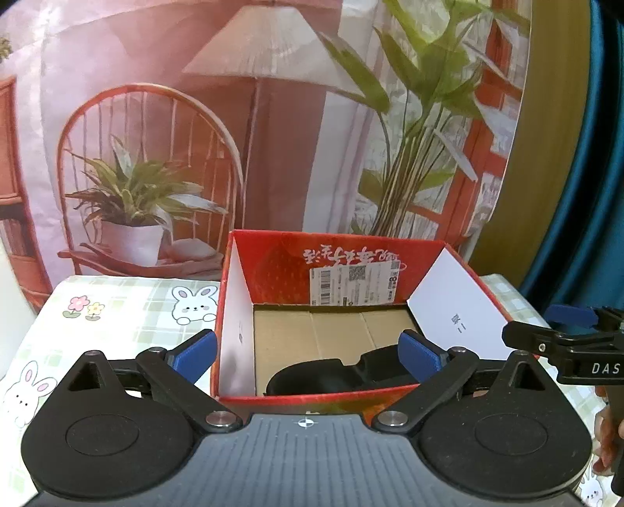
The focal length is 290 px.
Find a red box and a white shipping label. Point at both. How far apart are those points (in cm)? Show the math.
Red box: pixel (273, 270), depth ≈ 36.6 cm
White shipping label: pixel (355, 282), depth ≈ 39.4 cm
Gap in the image plane ≈ 11.0 cm
Depth gap = 39.4 - 36.6 = 2.8 cm
Total distance = √(gap in the image plane² + depth gap²) = √(11.0² + 2.8²) = 11.4 cm
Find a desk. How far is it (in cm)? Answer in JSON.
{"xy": [128, 312], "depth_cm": 35.8}
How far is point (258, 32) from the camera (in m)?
0.314
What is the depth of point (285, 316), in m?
0.396
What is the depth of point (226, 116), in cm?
38.2
